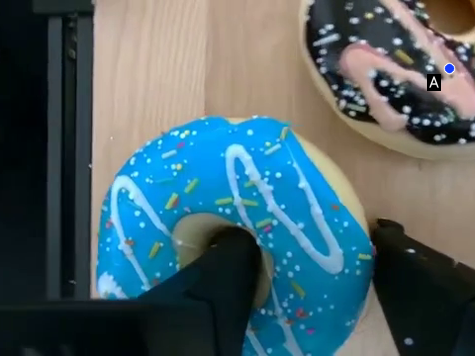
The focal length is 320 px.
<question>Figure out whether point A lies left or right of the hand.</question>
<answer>That's right.</answer>
